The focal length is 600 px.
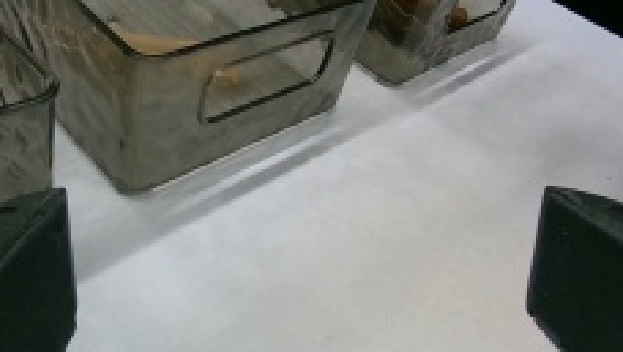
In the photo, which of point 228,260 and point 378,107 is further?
point 378,107

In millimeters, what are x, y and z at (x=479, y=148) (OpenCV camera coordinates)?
(100, -16, 367)

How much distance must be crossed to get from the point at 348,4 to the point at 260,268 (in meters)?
0.133

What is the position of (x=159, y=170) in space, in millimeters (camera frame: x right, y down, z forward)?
(-69, -2, 264)

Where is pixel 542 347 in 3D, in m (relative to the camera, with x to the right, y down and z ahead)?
(0.100, 0.075, 0.267)

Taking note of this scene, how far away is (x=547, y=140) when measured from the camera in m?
0.395

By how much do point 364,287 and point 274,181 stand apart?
7.1 cm

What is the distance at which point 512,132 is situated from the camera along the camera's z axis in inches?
15.39

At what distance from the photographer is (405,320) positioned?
0.258 meters

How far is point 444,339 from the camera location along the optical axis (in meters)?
0.256

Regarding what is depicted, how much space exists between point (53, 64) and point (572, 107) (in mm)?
348

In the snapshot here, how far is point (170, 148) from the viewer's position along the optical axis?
257mm

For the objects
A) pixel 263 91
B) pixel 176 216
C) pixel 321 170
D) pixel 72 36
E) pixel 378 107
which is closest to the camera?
pixel 72 36

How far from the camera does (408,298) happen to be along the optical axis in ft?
0.874

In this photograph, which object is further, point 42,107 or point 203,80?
point 203,80

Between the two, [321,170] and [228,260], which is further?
[321,170]

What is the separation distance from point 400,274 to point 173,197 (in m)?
0.110

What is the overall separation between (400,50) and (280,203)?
0.475ft

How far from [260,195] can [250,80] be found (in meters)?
0.091

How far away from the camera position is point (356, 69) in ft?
1.299

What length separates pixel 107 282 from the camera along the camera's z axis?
229 mm

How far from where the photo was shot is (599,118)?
1.419ft

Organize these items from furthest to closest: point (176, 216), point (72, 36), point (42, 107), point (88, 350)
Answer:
1. point (176, 216)
2. point (72, 36)
3. point (88, 350)
4. point (42, 107)
